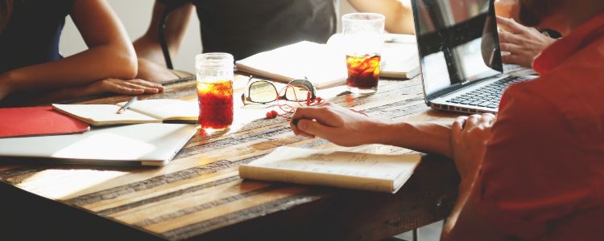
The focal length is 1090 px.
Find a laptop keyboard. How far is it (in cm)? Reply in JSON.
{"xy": [486, 93], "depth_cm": 194.6}
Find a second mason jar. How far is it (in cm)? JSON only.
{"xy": [215, 90], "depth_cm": 179.2}
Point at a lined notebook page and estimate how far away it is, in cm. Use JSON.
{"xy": [333, 169], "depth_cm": 154.3}
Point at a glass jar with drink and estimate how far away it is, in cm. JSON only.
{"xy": [363, 50], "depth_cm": 200.2}
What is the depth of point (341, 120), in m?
1.657
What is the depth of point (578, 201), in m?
1.343
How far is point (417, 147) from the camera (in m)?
1.655
